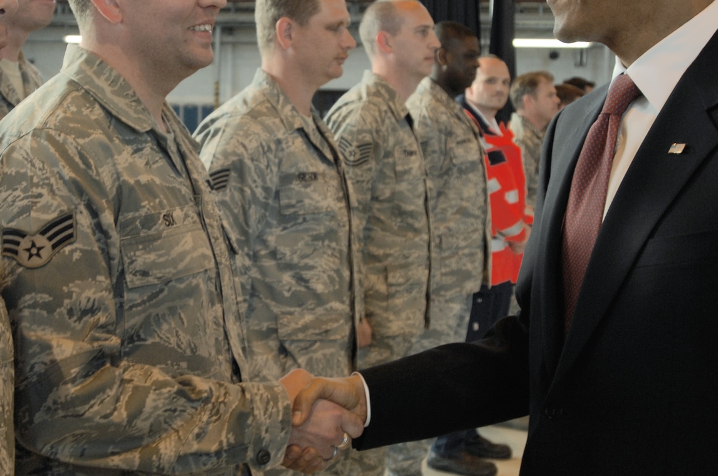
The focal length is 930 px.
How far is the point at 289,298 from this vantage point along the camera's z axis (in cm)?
276

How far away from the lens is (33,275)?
1.33m

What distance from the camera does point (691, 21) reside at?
1.35 metres

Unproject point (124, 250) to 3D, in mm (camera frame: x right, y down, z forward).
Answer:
(-381, 21, 1485)

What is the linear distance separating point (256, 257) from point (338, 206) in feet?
1.05

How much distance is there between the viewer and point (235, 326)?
1677 mm

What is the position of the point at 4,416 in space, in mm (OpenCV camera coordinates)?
(-455, 230, 1171)

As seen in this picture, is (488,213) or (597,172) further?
(488,213)

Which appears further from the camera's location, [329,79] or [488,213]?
[488,213]

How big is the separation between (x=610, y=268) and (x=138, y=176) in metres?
0.75

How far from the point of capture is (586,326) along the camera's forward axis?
4.22ft

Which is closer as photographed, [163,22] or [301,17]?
[163,22]

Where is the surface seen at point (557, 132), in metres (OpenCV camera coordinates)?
(0.34, -0.18, 1.63)

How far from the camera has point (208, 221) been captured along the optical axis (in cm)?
165

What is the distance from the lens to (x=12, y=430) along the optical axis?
48.5 inches

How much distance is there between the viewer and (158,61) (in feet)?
5.65

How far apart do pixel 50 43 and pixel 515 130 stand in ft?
28.0

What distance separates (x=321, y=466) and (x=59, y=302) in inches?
26.0

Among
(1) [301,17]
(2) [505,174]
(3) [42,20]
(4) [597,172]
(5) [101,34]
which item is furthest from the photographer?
(2) [505,174]

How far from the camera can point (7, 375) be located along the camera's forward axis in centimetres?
122

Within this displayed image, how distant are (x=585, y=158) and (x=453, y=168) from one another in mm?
2892

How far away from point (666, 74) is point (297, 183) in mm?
1564

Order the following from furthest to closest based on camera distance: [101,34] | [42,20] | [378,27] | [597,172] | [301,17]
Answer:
[378,27] > [301,17] > [42,20] > [101,34] > [597,172]
